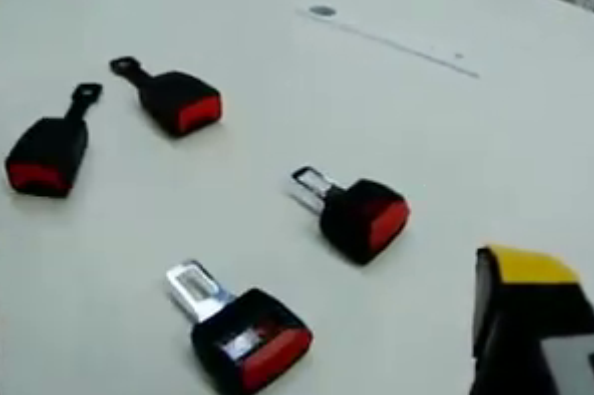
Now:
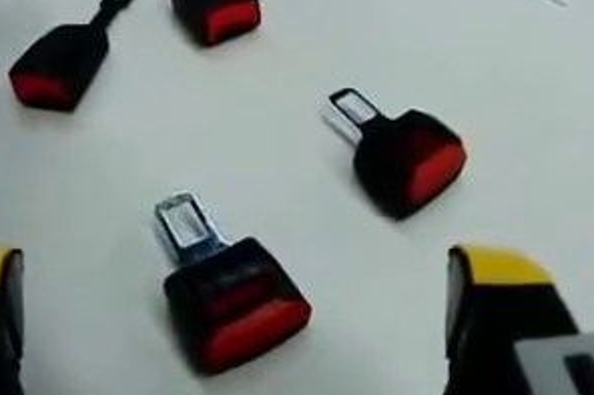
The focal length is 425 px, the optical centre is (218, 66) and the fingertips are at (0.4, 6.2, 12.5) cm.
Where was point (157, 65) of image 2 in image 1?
[134, 154]
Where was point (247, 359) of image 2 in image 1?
[268, 383]
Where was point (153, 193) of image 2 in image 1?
[157, 263]
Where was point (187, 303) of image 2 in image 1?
[212, 345]
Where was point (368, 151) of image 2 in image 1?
[330, 215]
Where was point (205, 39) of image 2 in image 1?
[175, 130]
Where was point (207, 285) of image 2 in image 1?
[228, 329]
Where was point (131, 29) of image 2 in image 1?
[103, 121]
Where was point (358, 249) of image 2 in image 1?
[334, 292]
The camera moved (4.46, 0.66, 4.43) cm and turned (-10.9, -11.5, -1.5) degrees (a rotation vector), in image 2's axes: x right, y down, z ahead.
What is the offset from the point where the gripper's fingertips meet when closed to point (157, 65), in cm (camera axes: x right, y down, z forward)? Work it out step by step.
In image 1: (134, 154)
Lens distortion: small
Corrected for the turn = (134, 154) rotated by (10.9, 11.5, 1.5) degrees = (220, 70)
Parallax in x = 220 − 157 = 63 px
Pixels from centre = 220 − 218 = 2 px
Depth = (focal length × move right − pixels from centre × move ahead) ÷ parallax = (425 × 4.46 − 2 × 4.43) ÷ 63 = (1895.5 − 8.86) ÷ 63 = 1886.64 ÷ 63 = 29.9 cm
Right of the camera = (x − centre x) × depth ÷ focal length = (157 − 218) × 29.9 ÷ 425 = -4.3 cm
Down from the camera = (y − centre y) × depth ÷ focal length = (65 − 66) × 29.9 ÷ 425 = -0.1 cm
From the fingertips = (right, down, depth) − fingertips = (-4.3, -0.1, 29.9) − (0.4, 6.2, 12.5) = (-4.7, -6.3, 17.4) cm
Between the fingers? no
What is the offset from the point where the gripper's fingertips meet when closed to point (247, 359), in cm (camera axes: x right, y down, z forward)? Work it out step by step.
In image 1: (268, 383)
Lens distortion: large, but it mostly cancels out here
Corrected for the turn = (268, 383) rotated by (10.9, 11.5, 1.5) degrees = (340, 283)
Parallax in x = 340 − 247 = 93 px
Pixels from centre = 340 − 218 = 122 px
Depth = (focal length × move right − pixels from centre × move ahead) ÷ parallax = (425 × 4.46 − 122 × 4.43) ÷ 93 = (1895.5 − 540.46) ÷ 93 = 1355.04 ÷ 93 = 14.6 cm
Right of the camera ≈ 1.2 cm
Down from the camera ≈ 12.2 cm
From the fingertips = (right, down, depth) − fingertips = (1.2, 12.2, 14.6) − (0.4, 6.2, 12.5) = (0.8, 6.0, 2.1) cm
Between the fingers? no
